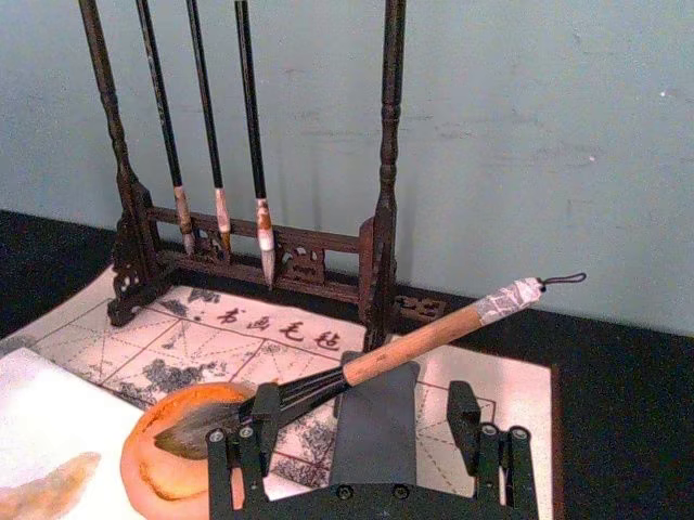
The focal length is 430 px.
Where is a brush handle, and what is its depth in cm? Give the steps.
Location: (516, 297)
Edge pixels: (346, 378), (541, 284)
Size in the image = √((541 - 346)² + (378 - 284)²) = 216 px
Physical size ≈ 11.5 cm
Distance = focal length · physical size / size in the image = 430 · 11.5 / 216 = 22.9 cm
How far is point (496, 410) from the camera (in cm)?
31.6
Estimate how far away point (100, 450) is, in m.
0.295
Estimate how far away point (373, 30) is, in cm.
37.8
